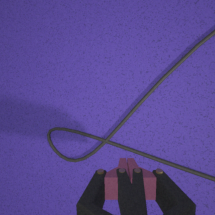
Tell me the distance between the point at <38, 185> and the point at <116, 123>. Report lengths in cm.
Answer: Around 14.4cm.
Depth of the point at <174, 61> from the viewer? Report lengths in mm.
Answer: Somewhere near 157mm.
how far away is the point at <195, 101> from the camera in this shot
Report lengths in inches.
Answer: 5.8in, roughly.
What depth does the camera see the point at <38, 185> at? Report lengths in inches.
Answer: Close to 7.8in.
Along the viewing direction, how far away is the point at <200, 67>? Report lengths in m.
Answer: Estimated at 0.148m.
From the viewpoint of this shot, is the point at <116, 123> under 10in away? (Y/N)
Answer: Y
